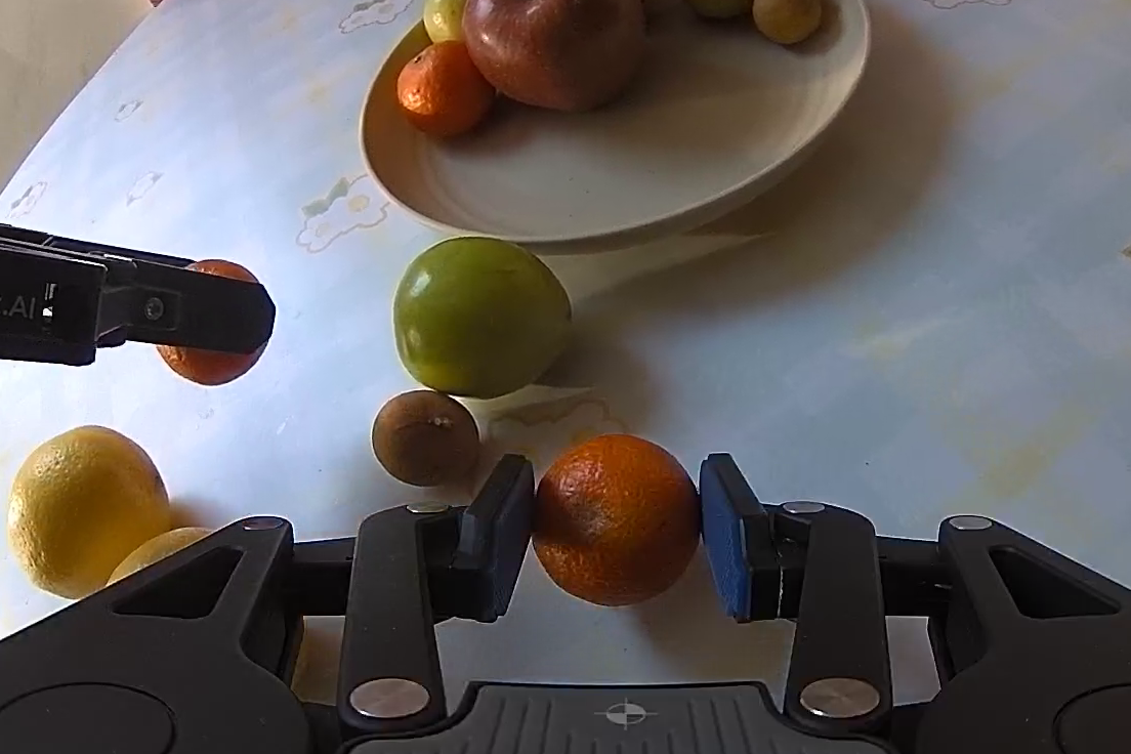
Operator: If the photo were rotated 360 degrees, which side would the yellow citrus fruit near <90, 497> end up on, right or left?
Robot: left
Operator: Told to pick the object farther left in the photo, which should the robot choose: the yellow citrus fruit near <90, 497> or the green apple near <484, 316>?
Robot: the yellow citrus fruit
